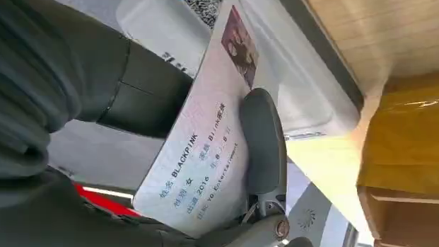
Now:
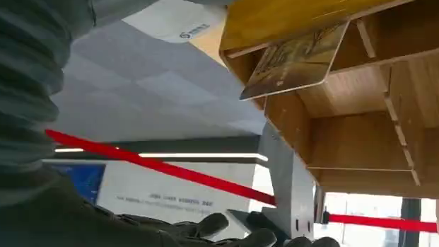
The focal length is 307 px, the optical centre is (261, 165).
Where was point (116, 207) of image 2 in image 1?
out of view
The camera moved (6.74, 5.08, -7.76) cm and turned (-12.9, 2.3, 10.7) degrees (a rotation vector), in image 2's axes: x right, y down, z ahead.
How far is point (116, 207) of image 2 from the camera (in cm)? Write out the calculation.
In image 1: out of view, so can't triangulate
Depth ≈ 434.3 cm
